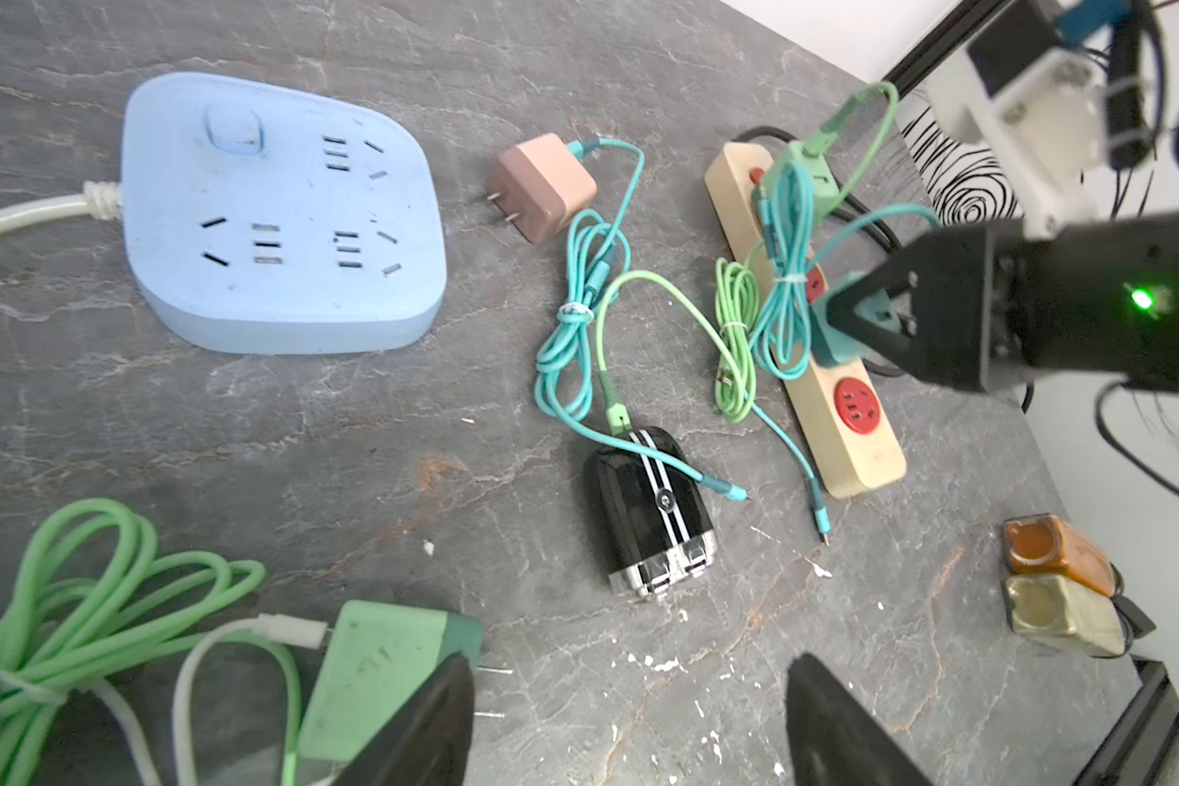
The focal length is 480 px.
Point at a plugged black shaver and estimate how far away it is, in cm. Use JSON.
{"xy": [649, 506], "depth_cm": 21.3}
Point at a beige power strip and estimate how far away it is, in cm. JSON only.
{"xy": [860, 461], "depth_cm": 30.1}
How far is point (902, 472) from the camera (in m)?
0.319
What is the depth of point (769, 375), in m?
0.335
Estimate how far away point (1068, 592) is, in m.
0.366
